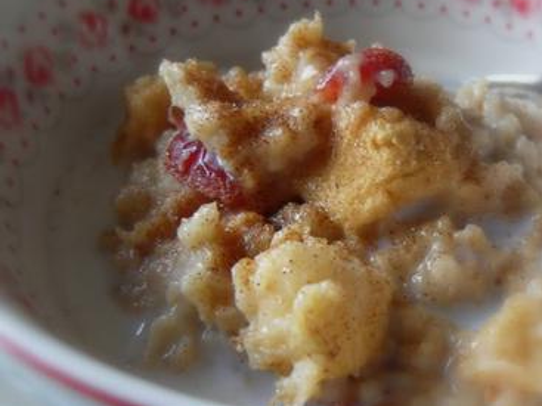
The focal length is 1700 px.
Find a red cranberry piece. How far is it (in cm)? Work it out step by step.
Position in the image: (369, 74)
Edge pixels: (318, 84), (411, 68)
Size in pixels = sqrt((411 - 318)^2 + (84 - 68)^2) = 94 px
Real size ≈ 1.5 cm
Depth = focal length * real size / size in pixels = 1700 * 1.5 / 94 = 27.1 cm
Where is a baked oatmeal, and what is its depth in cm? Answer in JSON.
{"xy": [365, 236], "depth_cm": 26.7}
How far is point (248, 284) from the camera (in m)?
0.25
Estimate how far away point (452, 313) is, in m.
0.26
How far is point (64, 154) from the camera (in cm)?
30.0
